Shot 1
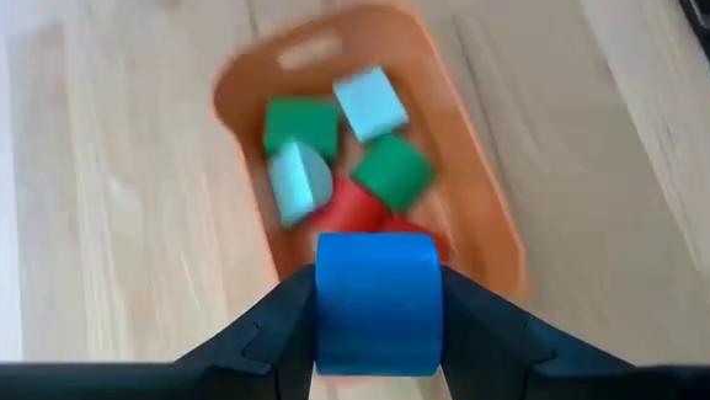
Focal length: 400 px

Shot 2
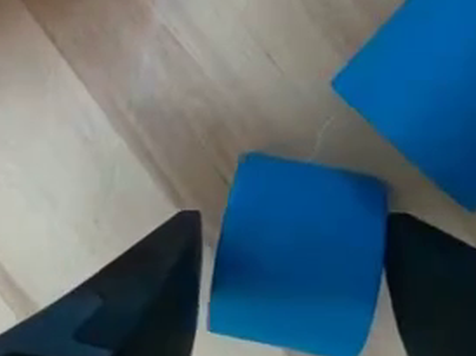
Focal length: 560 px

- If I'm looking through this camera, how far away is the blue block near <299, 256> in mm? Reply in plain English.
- About 100mm.
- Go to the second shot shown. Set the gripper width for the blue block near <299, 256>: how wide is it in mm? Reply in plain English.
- I'd say 29mm.
